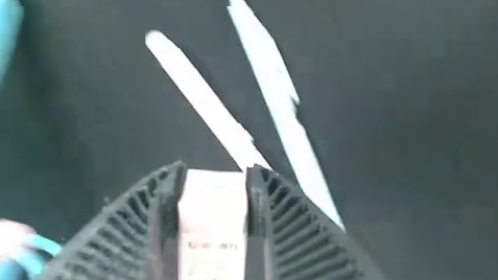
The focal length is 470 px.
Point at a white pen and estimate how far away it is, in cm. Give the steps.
Position in the image: (264, 57)
Endpoints: (272, 113), (298, 102)
Size in pixels = sqrt((298 - 272)^2 + (113 - 102)^2) = 28 px
Actual size: about 1.6 cm
Depth = focal length * actual size / size in pixels = 470 * 1.6 / 28 = 26.9 cm
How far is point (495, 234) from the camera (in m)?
0.257
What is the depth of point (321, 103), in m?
0.272
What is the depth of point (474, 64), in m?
0.277
